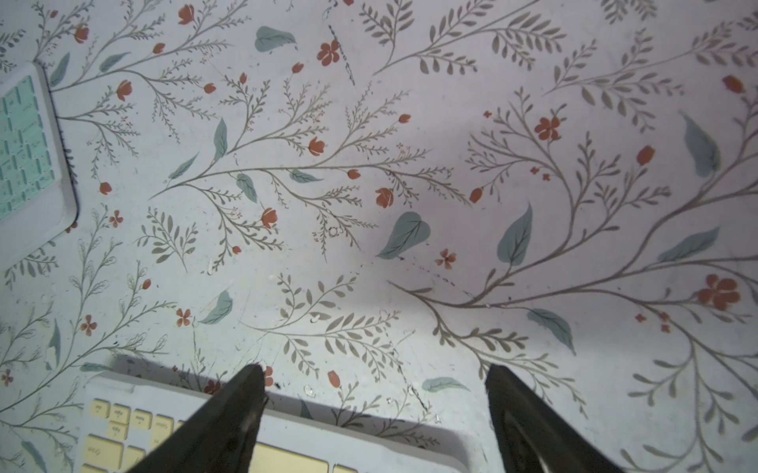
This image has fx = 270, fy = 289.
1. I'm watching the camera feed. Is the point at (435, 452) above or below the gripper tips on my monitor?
below
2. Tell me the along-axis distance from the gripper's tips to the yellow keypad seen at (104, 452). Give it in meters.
0.030 m
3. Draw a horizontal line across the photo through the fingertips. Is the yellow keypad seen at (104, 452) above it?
no
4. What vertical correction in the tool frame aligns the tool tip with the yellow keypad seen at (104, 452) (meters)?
down 0.109 m
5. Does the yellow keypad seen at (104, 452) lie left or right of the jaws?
left
